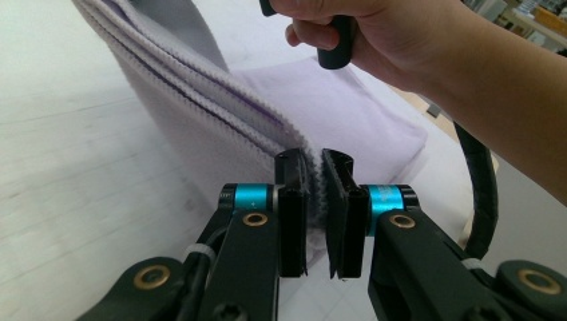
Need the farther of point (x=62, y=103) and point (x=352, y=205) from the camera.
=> point (x=62, y=103)
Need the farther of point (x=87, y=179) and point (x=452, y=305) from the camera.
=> point (x=87, y=179)
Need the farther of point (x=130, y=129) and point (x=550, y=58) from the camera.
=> point (x=130, y=129)
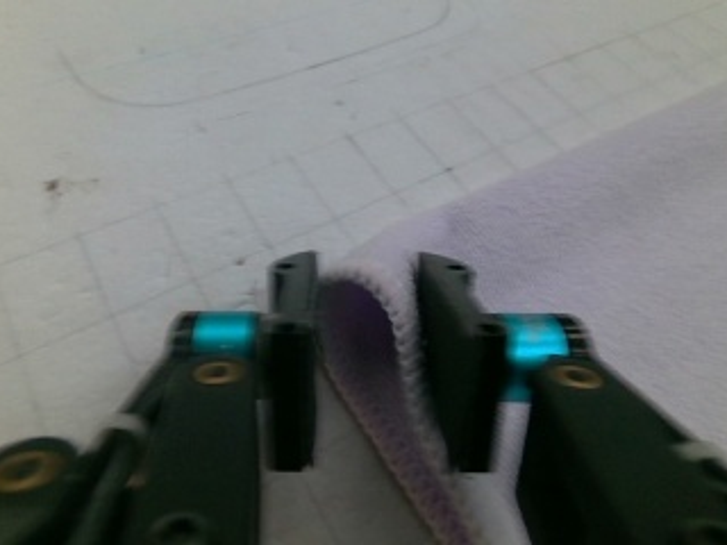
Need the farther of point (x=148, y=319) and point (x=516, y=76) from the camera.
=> point (x=516, y=76)
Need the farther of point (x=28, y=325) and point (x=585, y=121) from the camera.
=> point (x=585, y=121)
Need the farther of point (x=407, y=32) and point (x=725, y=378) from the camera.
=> point (x=407, y=32)
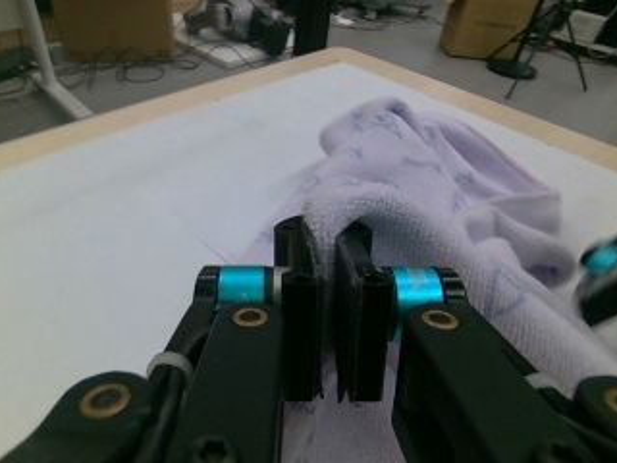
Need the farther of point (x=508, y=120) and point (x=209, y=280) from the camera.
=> point (x=508, y=120)
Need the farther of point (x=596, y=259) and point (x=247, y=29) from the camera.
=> point (x=247, y=29)
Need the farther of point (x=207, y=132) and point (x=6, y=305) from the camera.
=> point (x=207, y=132)
